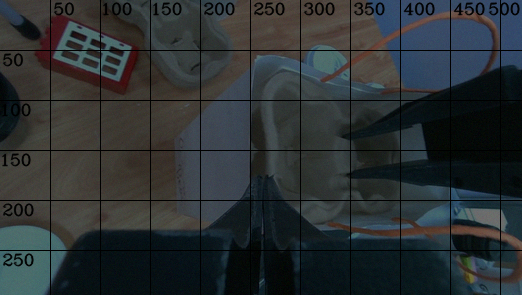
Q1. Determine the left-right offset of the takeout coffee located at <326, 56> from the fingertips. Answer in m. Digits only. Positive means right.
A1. 0.103

